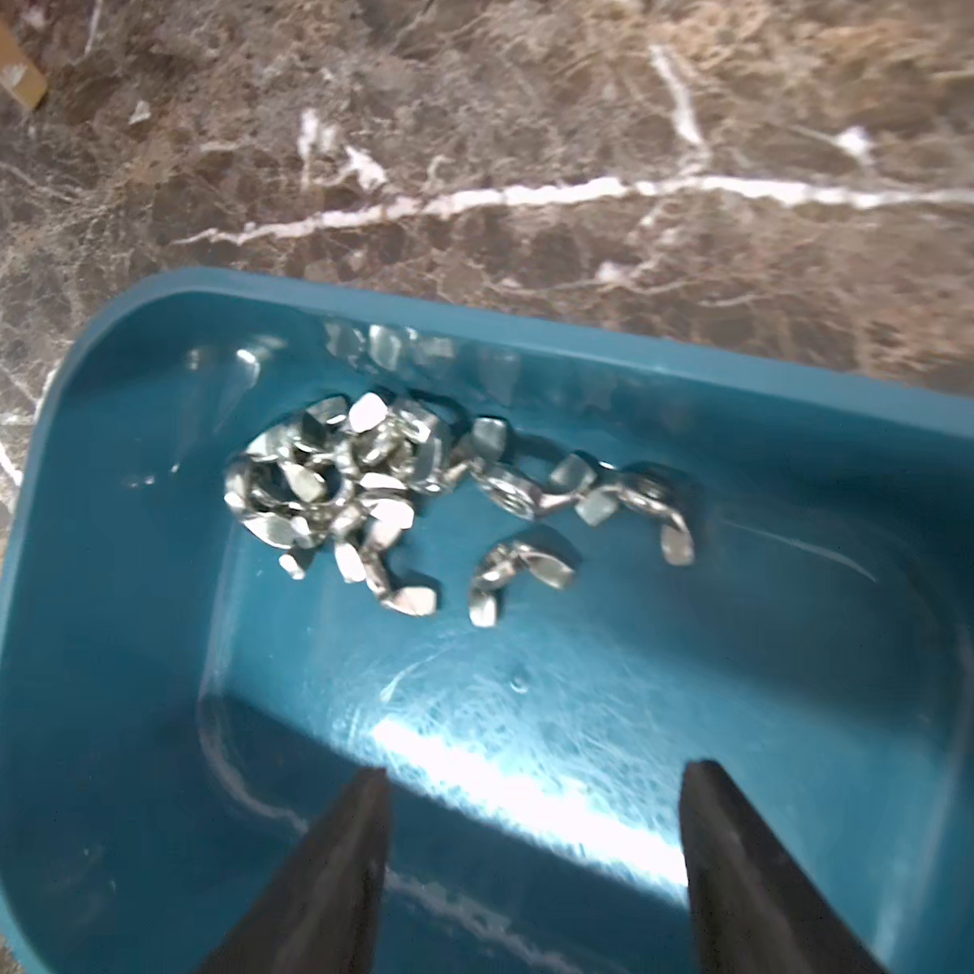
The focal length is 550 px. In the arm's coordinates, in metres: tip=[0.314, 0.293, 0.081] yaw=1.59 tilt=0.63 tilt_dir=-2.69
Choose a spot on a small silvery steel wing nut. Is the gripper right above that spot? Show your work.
Small silvery steel wing nut: pixel (365, 414)
Going straight down, the gripper lands at: (594, 699)
Error right in the picture ≈ -0.069 m
Error up in the picture ≈ 0.078 m
Picture right, in the arm's axes = (cos(yaw), sin(yaw)) = (cos(1.59), sin(1.59)) = (-0.019, 1.000)
Picture up, in the arm's axes = (-sin(yaw), cos(yaw)) = (-1.000, -0.019)
Move = error right * picture right + error up * picture up = -0.069 * (-0.019, 1.000) + 0.078 * (-1.000, -0.019) = (-0.077, -0.070) m
Target = tip + move = (0.314, 0.293) + (-0.077, -0.070) = (0.237, 0.223) m
Length of the move = sqrt((-0.077)^2 + (-0.070)^2) = 0.104 m
Lined up (within 0.02 m)? 0.104 >= 0.02, so no
